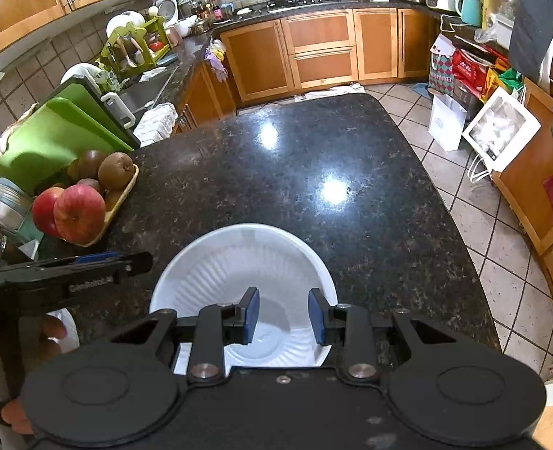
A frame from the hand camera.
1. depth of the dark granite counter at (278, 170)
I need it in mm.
312
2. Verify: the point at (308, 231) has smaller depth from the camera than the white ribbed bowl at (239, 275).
no
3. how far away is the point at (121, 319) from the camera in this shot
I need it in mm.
243
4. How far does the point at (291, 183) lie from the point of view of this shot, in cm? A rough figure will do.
30
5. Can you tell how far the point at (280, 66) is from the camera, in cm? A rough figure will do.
199
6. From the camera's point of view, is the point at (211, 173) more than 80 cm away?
no
